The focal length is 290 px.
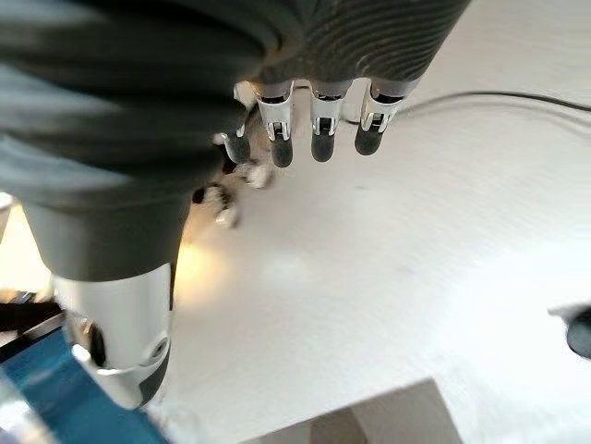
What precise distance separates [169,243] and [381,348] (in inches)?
21.48

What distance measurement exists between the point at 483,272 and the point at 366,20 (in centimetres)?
50.0

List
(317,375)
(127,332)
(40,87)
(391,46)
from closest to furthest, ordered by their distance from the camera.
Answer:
1. (40,87)
2. (391,46)
3. (127,332)
4. (317,375)

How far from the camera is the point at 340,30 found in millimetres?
75

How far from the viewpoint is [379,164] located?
52.5 centimetres

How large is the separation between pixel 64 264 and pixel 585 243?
570 millimetres

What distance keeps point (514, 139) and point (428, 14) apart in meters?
0.469

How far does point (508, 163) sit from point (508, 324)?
24.3cm

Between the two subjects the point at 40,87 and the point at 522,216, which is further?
the point at 522,216

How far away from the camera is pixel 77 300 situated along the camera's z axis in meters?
0.110

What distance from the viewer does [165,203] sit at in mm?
76

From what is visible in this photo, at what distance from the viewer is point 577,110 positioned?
38.3 cm

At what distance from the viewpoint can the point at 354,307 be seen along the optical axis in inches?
22.64

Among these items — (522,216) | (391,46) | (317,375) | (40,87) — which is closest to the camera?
(40,87)

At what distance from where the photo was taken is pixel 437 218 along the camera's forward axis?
0.486 metres

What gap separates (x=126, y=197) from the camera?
0.066m

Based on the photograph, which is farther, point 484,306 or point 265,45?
point 484,306

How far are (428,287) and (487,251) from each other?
105 mm

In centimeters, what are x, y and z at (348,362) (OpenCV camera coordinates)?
(13.6, 25.6, 59.3)

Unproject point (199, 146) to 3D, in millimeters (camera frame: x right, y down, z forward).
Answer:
(-20, -22, 73)

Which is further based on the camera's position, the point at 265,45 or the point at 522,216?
the point at 522,216

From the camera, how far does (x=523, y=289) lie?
1.428 feet

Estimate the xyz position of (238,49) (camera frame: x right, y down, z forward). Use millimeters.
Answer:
(-9, -37, 58)
